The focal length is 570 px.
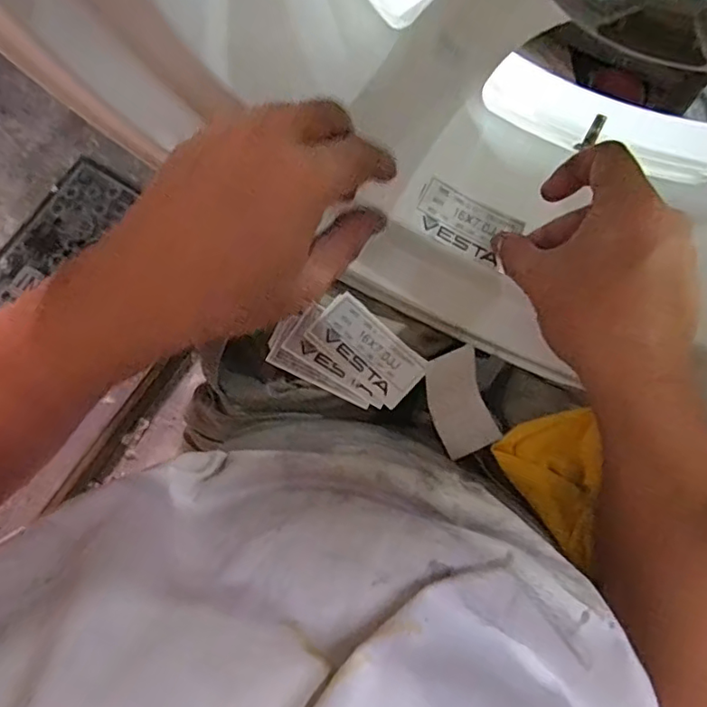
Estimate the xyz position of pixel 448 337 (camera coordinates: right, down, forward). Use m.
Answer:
(0.066, -0.011, 0.391)

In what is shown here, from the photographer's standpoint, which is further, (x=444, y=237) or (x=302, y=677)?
(x=444, y=237)

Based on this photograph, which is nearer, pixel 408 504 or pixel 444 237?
pixel 408 504

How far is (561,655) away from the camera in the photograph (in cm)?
24.6

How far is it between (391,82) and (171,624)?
0.30 m

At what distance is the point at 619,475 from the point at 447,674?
0.13 meters

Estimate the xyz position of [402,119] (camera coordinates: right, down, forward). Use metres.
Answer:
(0.030, -0.143, 0.347)

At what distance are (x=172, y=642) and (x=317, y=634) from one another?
2.44 inches

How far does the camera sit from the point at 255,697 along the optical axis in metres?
0.19

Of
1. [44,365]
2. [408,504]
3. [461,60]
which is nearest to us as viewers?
[44,365]

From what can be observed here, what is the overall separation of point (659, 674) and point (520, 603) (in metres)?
0.10

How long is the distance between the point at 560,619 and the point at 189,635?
153 mm

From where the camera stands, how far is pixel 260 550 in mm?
255

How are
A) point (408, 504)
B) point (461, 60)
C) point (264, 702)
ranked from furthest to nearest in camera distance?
1. point (461, 60)
2. point (408, 504)
3. point (264, 702)

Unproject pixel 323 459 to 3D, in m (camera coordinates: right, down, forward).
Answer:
(-0.015, 0.053, 0.281)

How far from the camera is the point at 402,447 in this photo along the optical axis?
340mm

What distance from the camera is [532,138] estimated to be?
1.207 feet

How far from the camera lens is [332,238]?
0.27 meters

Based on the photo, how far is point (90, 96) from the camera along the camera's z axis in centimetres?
24.3

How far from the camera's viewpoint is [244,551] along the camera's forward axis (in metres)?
0.26

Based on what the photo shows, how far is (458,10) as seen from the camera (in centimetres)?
31.5

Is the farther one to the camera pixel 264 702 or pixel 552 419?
pixel 552 419

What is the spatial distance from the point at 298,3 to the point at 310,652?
0.30 metres
